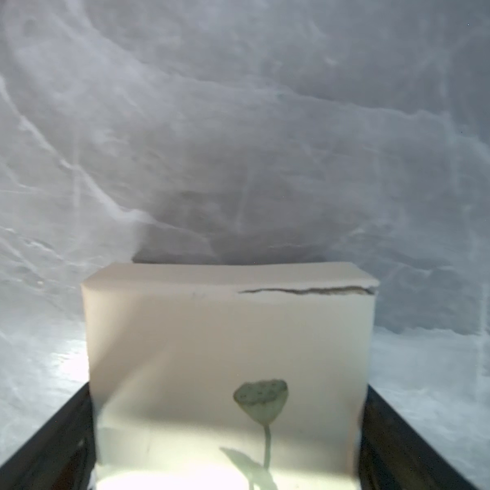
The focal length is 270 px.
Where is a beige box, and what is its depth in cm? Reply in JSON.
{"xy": [194, 330], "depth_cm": 8.1}
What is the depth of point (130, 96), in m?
0.107
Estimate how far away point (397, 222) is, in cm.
11.0
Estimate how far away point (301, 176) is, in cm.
10.9
